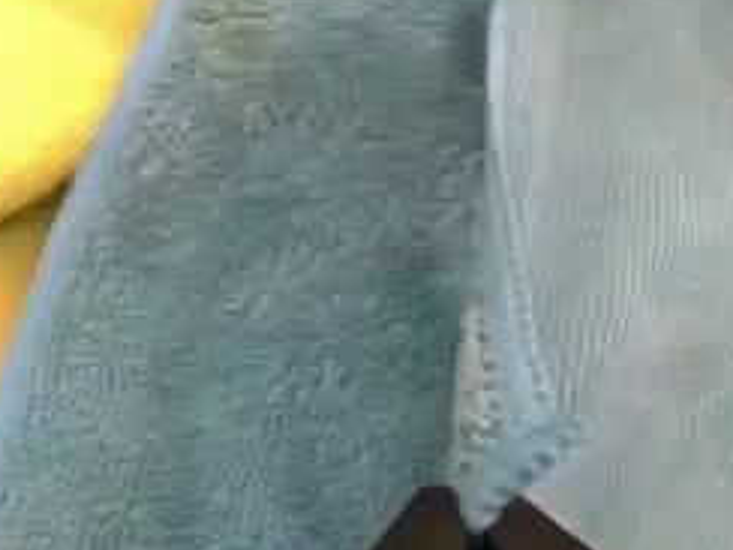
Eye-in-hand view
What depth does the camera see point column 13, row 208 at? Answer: 19.0 centimeters
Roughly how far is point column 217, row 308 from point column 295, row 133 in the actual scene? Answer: 4.2 centimeters
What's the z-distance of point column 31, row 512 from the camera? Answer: 16.6 centimeters
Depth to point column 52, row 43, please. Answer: 20.1 centimeters
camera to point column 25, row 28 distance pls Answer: 20.1 centimeters
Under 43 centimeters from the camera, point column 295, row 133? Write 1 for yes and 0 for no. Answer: 1
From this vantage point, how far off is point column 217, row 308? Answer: 19.1 centimeters
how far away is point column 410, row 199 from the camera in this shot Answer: 21.1 centimeters
